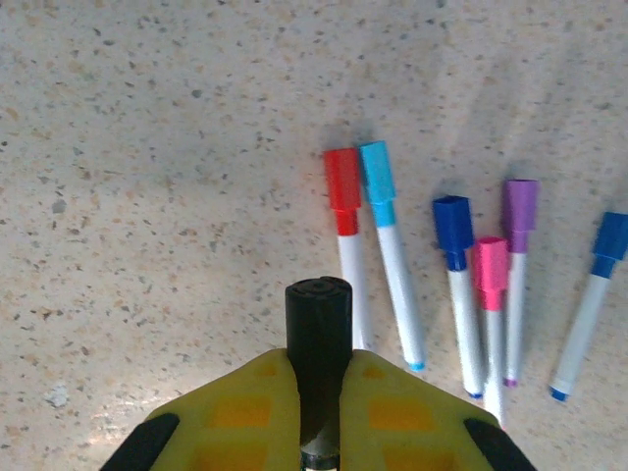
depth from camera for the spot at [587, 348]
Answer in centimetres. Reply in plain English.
The spot at [587, 348] sits about 21.0 centimeters away.
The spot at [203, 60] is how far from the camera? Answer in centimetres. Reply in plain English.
Around 13.8 centimeters.
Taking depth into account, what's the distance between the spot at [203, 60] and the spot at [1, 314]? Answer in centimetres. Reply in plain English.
Roughly 11.5 centimeters.
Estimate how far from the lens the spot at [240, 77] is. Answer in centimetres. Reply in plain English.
Close to 14.3 centimeters.
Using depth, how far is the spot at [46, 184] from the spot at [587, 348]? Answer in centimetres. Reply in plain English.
About 26.9 centimeters.
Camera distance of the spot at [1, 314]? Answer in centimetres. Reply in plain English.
It's roughly 13.2 centimeters from the lens.
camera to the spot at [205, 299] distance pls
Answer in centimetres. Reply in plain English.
The camera is 15.2 centimeters from the spot at [205, 299].
